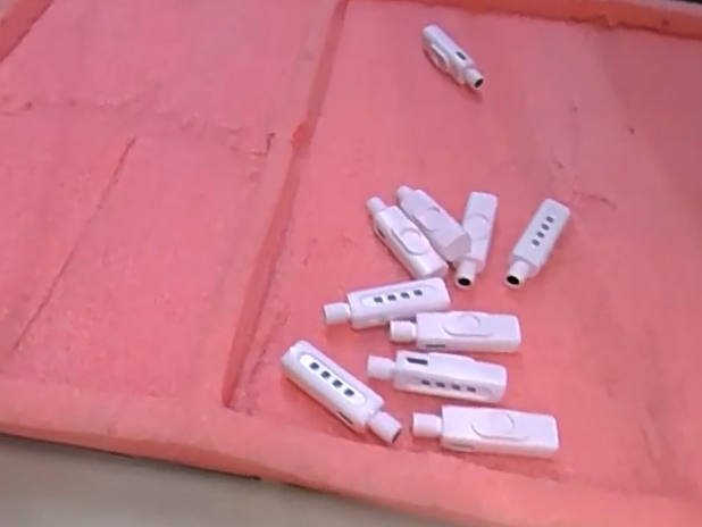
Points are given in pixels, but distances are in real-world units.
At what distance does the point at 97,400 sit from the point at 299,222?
5.15 inches

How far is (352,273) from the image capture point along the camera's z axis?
327mm

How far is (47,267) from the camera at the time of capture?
31.2 cm

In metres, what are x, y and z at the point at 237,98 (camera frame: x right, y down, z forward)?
(-0.065, -0.096, 0.386)

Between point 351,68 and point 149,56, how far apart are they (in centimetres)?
12.4

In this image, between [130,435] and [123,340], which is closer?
[130,435]

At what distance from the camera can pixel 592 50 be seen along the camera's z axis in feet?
1.484

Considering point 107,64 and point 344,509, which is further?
point 107,64

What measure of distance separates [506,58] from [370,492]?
0.316 m

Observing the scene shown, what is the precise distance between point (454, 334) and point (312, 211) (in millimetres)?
105

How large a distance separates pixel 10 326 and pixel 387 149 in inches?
8.43

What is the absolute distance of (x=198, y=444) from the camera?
9.72 inches

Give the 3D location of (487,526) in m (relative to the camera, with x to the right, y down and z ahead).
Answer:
(0.049, 0.094, 0.239)

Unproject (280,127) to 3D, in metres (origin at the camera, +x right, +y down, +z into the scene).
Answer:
(-0.039, -0.074, 0.364)

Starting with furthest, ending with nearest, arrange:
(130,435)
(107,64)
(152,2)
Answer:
1. (152,2)
2. (107,64)
3. (130,435)

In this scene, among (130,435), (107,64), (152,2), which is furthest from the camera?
(152,2)

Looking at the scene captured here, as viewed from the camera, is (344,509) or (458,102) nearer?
(344,509)

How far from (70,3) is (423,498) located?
40.5 cm

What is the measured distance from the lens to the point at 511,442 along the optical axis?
259mm

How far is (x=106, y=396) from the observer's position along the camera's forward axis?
0.842 ft

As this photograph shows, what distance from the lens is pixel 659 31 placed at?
0.476 m

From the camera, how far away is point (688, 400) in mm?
291

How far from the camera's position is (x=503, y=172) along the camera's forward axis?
0.383 meters
